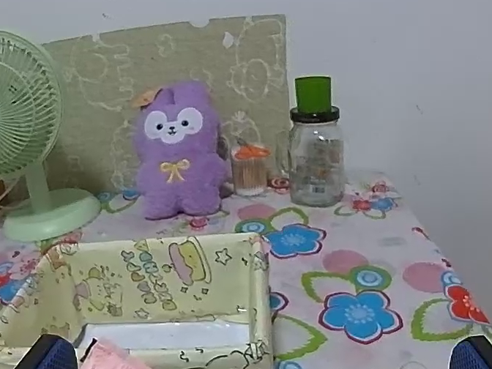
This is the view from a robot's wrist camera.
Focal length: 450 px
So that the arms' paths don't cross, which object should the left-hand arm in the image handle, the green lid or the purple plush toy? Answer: The purple plush toy
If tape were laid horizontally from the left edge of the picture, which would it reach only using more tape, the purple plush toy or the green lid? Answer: The green lid
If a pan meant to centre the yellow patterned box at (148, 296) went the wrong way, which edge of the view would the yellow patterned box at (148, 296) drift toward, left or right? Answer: Left
